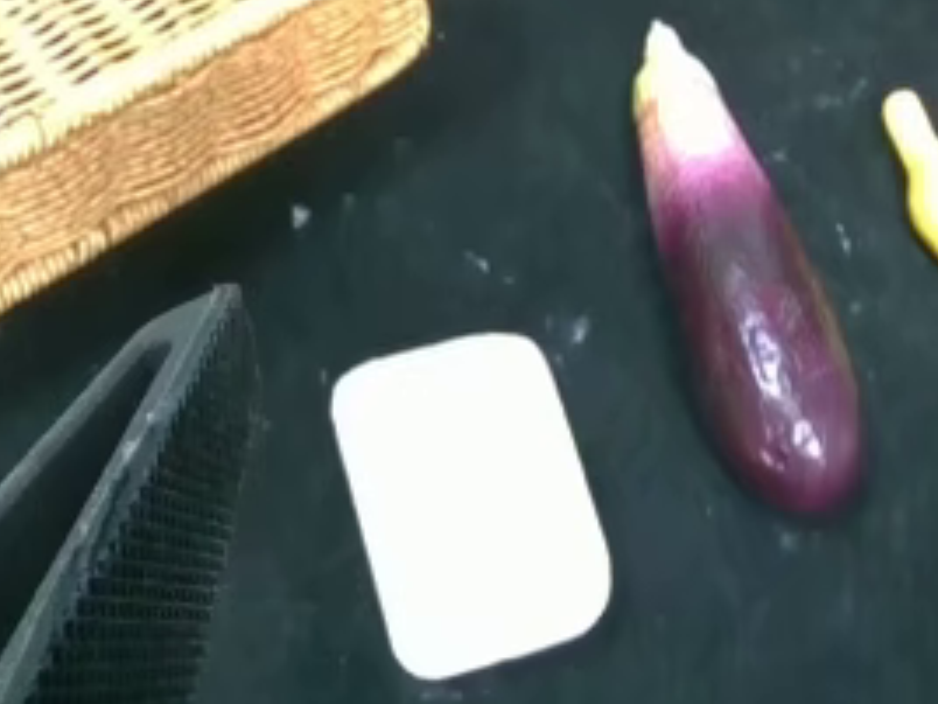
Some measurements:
[request] When the wrist drifts left in the image from above the soap bar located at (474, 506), is it going away from or toward the eggplant?
[reply] Away from
[request] Would the NumPy slice img[:, :img.shape[1] // 2] include the eggplant?
[reply] No
